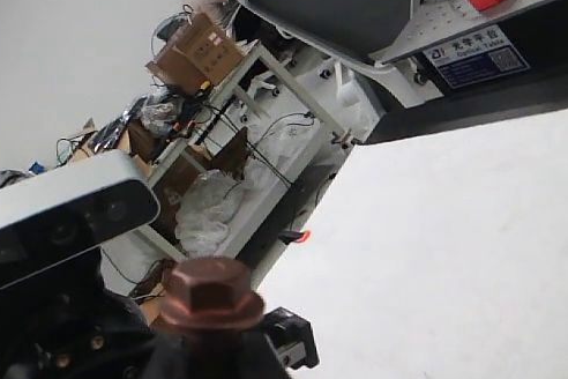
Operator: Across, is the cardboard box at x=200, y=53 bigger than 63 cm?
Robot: no
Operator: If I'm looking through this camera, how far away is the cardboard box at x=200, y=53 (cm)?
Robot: 254
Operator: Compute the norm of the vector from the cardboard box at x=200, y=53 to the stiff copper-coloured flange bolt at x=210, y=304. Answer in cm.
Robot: 256
